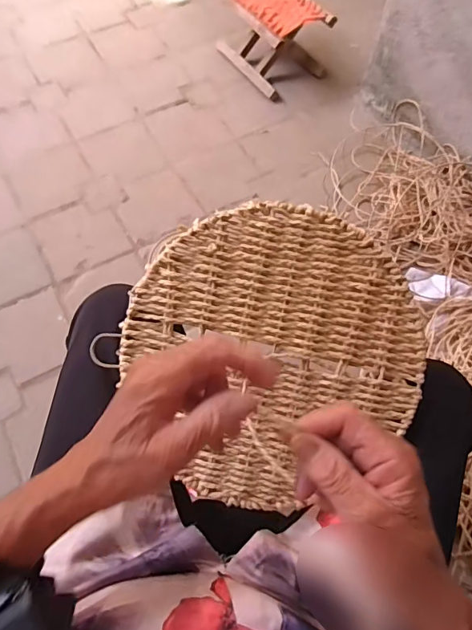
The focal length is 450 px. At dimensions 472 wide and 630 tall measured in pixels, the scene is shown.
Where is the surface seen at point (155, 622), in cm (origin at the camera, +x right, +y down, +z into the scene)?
(-5.2, 20.1, 29.3)

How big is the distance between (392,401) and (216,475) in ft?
0.600

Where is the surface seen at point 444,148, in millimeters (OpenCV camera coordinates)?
(578, -458, 1244)

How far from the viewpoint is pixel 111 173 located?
49.93 inches

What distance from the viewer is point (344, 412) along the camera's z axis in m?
0.269

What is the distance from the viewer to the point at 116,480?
10.05 inches

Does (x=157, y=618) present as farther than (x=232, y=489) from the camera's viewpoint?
No

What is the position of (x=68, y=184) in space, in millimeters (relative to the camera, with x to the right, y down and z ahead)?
(-447, -346, 1255)

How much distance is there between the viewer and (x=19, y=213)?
121.7 cm

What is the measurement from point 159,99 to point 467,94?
0.857m

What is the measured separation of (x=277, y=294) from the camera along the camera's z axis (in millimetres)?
423

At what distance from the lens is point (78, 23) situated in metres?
1.579

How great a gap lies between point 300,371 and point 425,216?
3.106ft

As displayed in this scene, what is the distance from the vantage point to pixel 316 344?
1.390 feet

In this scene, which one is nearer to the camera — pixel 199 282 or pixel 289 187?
pixel 199 282

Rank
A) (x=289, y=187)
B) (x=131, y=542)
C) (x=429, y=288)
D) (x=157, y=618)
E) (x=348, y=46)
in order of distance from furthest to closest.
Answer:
(x=348, y=46) → (x=289, y=187) → (x=429, y=288) → (x=131, y=542) → (x=157, y=618)

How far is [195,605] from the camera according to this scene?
0.300 meters

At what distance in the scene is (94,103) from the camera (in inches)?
55.33

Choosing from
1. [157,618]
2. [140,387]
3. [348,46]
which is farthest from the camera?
[348,46]

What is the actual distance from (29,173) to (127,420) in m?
1.212

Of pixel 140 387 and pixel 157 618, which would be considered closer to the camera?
pixel 140 387

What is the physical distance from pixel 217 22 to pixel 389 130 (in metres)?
0.705

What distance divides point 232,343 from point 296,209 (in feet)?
0.657
